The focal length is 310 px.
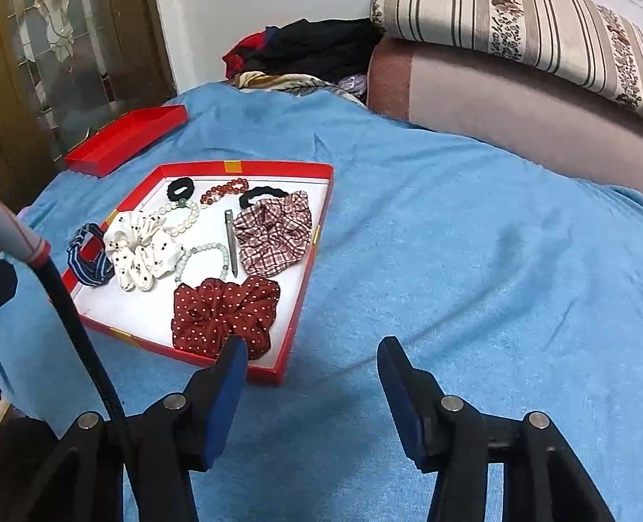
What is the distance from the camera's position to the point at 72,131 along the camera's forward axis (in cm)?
70.6

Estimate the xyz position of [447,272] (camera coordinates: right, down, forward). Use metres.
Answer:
(0.124, 0.012, 0.285)

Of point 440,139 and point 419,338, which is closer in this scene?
point 419,338

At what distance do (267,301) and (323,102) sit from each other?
47.6cm

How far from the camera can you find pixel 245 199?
34.7 cm

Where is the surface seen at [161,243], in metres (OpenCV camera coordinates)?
(-0.157, -0.018, 0.275)

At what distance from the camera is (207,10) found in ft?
2.63

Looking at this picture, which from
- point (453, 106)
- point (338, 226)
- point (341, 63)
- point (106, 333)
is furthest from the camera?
point (341, 63)

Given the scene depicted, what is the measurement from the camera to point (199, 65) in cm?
100.5

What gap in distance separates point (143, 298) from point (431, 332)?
10.43 inches

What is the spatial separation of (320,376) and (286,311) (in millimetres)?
63

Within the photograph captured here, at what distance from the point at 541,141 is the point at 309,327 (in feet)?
1.88

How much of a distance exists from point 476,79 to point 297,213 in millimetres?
473

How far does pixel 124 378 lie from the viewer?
20.8cm

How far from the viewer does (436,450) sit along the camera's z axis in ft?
0.20

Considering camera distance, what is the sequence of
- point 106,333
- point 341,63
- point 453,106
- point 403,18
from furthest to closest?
point 341,63
point 453,106
point 403,18
point 106,333

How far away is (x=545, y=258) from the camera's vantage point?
0.924ft

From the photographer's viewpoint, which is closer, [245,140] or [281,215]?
[281,215]

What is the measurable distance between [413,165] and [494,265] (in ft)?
0.66

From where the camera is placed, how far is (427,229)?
12.82 inches

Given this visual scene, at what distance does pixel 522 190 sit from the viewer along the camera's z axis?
381 millimetres

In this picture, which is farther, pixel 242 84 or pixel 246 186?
pixel 242 84

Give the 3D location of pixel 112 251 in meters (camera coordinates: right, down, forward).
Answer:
(-0.217, -0.010, 0.267)
